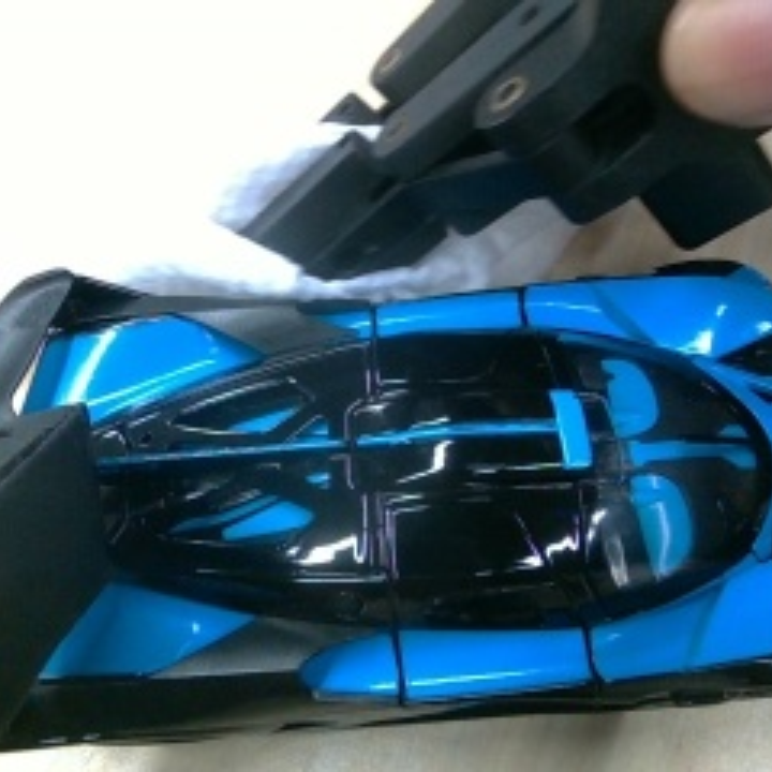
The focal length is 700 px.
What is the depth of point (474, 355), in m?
0.092
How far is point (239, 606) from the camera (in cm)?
9.0
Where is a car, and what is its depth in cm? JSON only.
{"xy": [442, 490], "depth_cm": 8.6}
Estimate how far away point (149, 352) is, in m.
0.108
